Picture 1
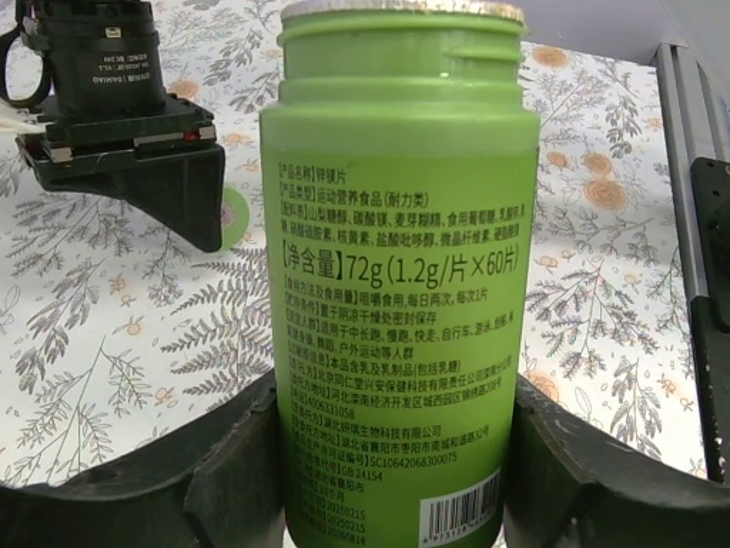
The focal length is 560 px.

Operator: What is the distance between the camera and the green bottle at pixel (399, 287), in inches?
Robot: 3.4 in
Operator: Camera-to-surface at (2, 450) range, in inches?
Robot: 13.4 in
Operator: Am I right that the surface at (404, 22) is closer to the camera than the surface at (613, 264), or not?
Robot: yes
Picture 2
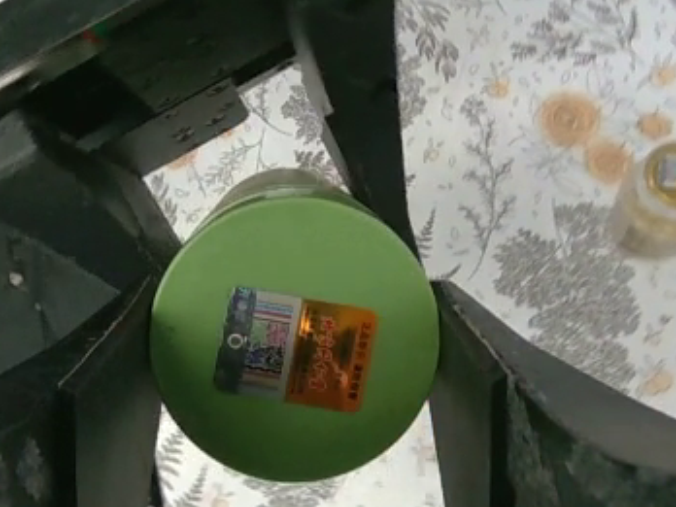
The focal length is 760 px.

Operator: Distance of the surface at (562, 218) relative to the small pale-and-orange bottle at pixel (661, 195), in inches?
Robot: 4.1 in
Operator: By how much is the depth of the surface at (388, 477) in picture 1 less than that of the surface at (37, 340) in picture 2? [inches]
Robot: 18.1 in
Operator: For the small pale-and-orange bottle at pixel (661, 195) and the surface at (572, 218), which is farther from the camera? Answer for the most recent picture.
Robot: the surface at (572, 218)
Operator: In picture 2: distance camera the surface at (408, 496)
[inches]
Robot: 19.0 in
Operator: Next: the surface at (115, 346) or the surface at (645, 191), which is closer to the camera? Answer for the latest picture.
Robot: the surface at (115, 346)
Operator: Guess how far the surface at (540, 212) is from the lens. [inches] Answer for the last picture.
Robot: 20.0 in
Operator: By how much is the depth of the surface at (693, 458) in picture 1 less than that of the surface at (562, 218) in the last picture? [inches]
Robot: 6.2 in
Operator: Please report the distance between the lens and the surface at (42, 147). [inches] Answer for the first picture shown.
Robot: 12.0 in
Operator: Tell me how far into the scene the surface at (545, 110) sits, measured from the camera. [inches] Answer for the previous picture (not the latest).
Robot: 22.4 in
